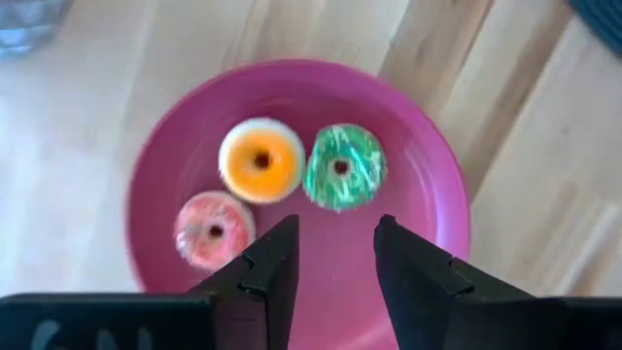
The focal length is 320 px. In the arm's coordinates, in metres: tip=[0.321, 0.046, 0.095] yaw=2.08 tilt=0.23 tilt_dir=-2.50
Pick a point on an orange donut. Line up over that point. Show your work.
Orange donut: pixel (262, 151)
Where the gripper would land: (335, 196)
Gap right in the image ≈ -0.043 m
Gap up in the image ≈ 0.026 m
Image right, in the arm's axes = (cos(yaw), sin(yaw)) = (cos(2.08), sin(2.08)) = (-0.487, 0.873)
Image up, in the arm's axes = (-sin(yaw), cos(yaw)) = (-0.873, -0.487)
Move = gap right × image right + gap up × image up = -0.043 × (-0.487, 0.873) + 0.026 × (-0.873, -0.487) = (-0.002, -0.050) m
Goal = tip + move = (0.321, 0.046) + (-0.002, -0.050) = (0.319, -0.004) m
Length of the move = √((-0.002)² + (-0.050)²) = 0.050 m
Lined up before moving (within 0.02 m)? 0.050 ≥ 0.02, so no
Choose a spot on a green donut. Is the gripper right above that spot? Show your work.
Green donut: pixel (346, 168)
Where the gripper would land: (335, 196)
Gap right in the image ≈ 0.007 m
Gap up in the image ≈ 0.016 m
Image right, in the arm's axes = (cos(yaw), sin(yaw)) = (cos(2.08), sin(2.08)) = (-0.487, 0.873)
Image up, in the arm's axes = (-sin(yaw), cos(yaw)) = (-0.873, -0.487)
Move = gap right × image right + gap up × image up = 0.007 × (-0.487, 0.873) + 0.016 × (-0.873, -0.487) = (-0.017, -0.002) m
Goal = tip + move = (0.321, 0.046) + (-0.017, -0.002) = (0.304, 0.044) m
Length of the move = √((-0.017)² + (-0.002)²) = 0.017 m
Lined up (within 0.02 m)? 0.017 < 0.02, so yes
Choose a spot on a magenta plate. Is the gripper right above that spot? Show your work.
Magenta plate: pixel (314, 93)
Where the gripper would land: (335, 196)
Gap right in the image ≈ -0.012 m
Gap up in the image ≈ 0.058 m
Image right, in the arm's axes = (cos(yaw), sin(yaw)) = (cos(2.08), sin(2.08)) = (-0.487, 0.873)
Image up, in the arm's axes = (-sin(yaw), cos(yaw)) = (-0.873, -0.487)
Move = gap right × image right + gap up × image up = -0.012 × (-0.487, 0.873) + 0.058 × (-0.873, -0.487) = (-0.045, -0.039) m
Goal = tip + move = (0.321, 0.046) + (-0.045, -0.039) = (0.276, 0.007) m
Length of the move = √((-0.045)² + (-0.039)²) = 0.060 m
Lined up (within 0.02 m)? 0.060 ≥ 0.02, so no
